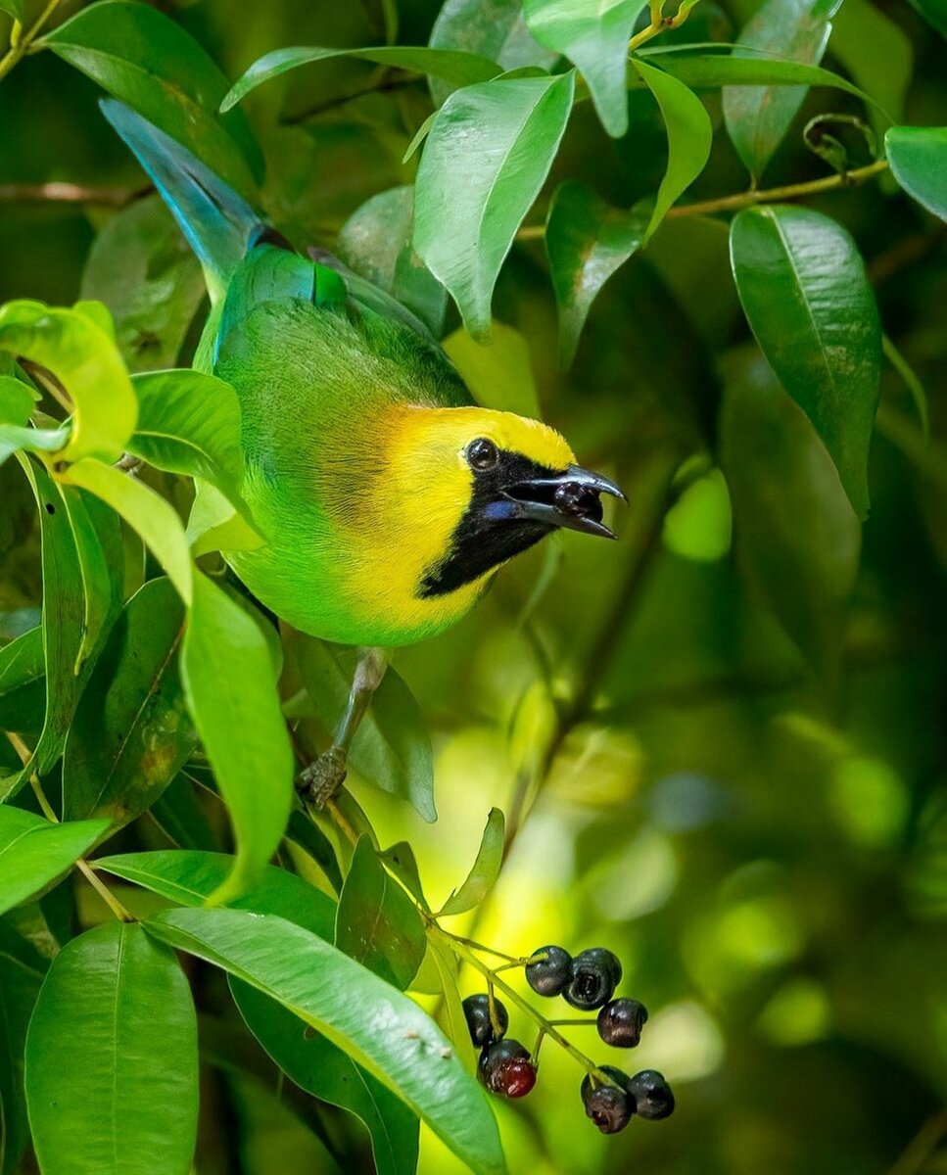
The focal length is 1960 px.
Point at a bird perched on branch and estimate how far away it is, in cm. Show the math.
Location: (355, 439)
Edge pixels: (111, 100), (468, 607)
Apparent span = √((468 - 111)² + (607 - 100)²) = 620 px
Physical span ≈ 11.2 cm
Distance from the camera = focal length × physical span / apparent span = 1960 × 11.2 / 620 = 35.4 cm
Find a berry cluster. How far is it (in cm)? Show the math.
Location: (611, 1026)
Edge pixels: (492, 988), (672, 1104)
Apparent span = √((672 - 492)² + (1104 - 988)²) = 214 px
Physical span ≈ 3.5 cm
Distance from the camera = focal length × physical span / apparent span = 1960 × 3.5 / 214 = 32.1 cm
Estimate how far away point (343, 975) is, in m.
0.24
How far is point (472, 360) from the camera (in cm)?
37.0
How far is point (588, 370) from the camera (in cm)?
44.0
